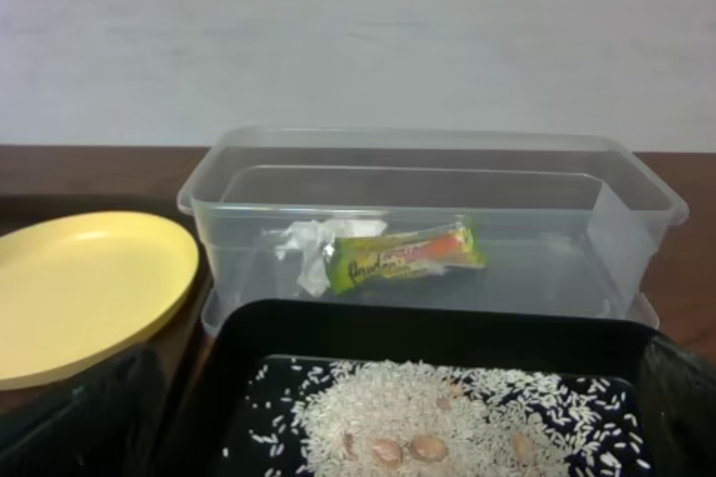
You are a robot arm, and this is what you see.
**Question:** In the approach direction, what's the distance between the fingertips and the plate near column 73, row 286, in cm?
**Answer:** 23.6 cm

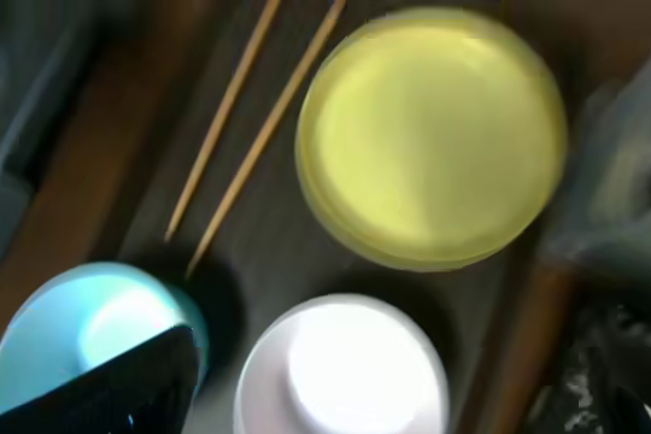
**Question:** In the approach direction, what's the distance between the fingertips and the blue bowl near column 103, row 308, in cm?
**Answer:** 14.6 cm

